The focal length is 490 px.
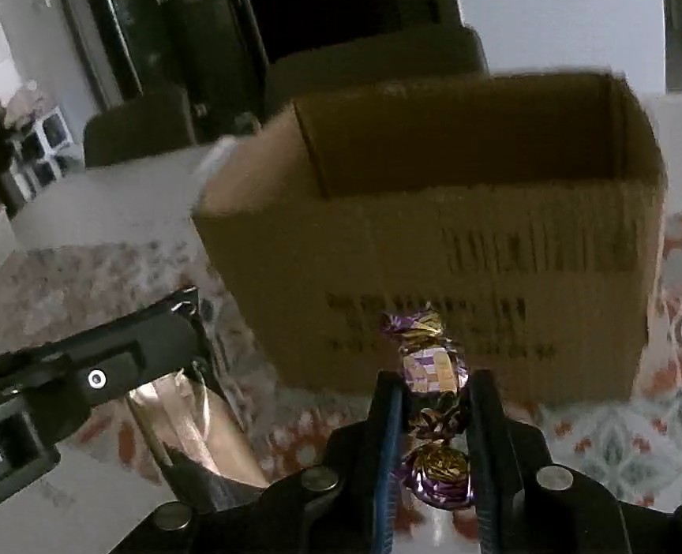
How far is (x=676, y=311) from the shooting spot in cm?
27.2

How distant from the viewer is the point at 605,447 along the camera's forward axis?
0.226m

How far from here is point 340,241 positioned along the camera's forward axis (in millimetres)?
221

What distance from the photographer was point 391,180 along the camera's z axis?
35.5 cm

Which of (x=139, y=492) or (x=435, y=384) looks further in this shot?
(x=139, y=492)

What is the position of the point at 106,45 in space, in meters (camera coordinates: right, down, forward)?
(-1.047, -0.946, 1.741)

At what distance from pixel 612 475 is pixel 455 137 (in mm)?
235

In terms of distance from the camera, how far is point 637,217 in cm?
16.0

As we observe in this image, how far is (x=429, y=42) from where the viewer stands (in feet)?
2.149

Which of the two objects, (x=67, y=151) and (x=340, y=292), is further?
(x=67, y=151)

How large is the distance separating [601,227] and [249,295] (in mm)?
189

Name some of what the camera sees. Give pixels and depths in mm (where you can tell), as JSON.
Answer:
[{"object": "box", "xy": [450, 246], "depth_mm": 201}, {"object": "shiny brownish packet", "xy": [207, 437]}, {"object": "candy", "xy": [431, 373], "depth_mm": 114}]

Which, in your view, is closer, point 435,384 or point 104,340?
point 435,384

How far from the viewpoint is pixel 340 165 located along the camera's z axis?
361mm

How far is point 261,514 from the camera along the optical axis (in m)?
0.073

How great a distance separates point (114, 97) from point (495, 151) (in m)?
2.034

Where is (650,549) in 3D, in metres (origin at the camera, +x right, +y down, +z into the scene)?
(0.048, 0.047, 0.059)

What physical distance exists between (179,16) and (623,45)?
5.106 feet
